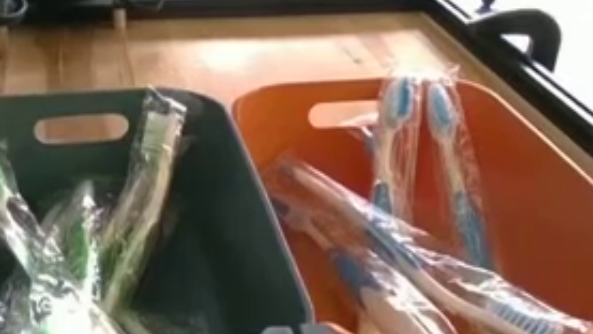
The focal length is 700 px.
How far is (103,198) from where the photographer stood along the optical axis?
0.335 m

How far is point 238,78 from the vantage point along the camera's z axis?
0.570m

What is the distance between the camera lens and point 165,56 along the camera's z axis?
592 millimetres

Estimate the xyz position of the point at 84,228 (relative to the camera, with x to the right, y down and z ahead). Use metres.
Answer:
(-0.092, 0.027, 0.291)

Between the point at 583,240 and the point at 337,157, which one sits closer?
the point at 583,240

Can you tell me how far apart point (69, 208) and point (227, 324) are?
9.2cm

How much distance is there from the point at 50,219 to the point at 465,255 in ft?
0.660

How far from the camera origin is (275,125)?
375mm

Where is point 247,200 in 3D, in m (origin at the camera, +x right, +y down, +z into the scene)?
(-0.022, 0.015, 0.296)

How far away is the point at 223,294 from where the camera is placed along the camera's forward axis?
0.328 m

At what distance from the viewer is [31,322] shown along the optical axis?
8.42 inches

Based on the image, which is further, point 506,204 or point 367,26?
point 367,26

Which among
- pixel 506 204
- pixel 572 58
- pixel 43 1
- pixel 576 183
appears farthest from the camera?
pixel 572 58

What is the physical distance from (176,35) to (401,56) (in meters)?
0.204

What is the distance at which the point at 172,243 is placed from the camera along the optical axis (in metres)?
0.353

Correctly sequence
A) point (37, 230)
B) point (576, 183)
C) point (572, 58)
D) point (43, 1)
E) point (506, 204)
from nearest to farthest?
point (37, 230), point (576, 183), point (506, 204), point (43, 1), point (572, 58)

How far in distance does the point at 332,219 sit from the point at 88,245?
0.367ft

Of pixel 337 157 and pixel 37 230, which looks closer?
pixel 37 230

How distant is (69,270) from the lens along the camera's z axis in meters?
0.252

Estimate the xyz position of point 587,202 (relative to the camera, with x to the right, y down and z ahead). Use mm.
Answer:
(125, 16, 310)

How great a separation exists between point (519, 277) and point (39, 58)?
1.384ft

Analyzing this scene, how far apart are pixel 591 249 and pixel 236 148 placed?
16.1cm

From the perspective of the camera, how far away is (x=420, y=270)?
0.913 ft
